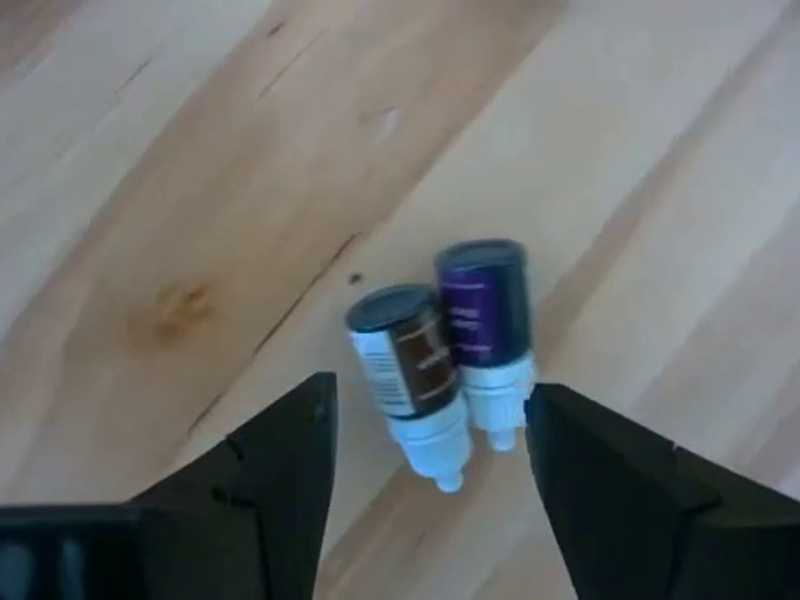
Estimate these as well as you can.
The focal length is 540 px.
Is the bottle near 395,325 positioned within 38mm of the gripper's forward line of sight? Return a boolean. true
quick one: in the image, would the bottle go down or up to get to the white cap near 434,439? down
